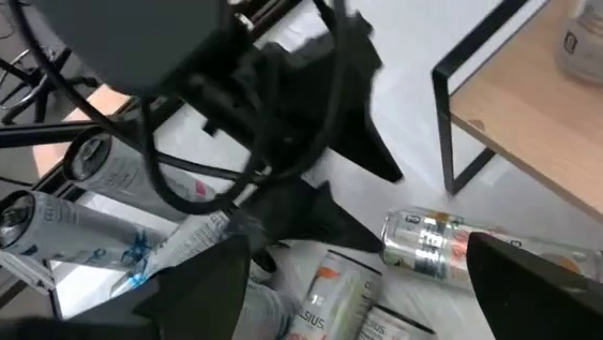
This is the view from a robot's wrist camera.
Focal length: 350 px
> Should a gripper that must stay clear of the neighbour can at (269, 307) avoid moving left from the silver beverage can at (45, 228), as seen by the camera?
no
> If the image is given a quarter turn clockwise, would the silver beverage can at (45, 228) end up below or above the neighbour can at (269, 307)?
above
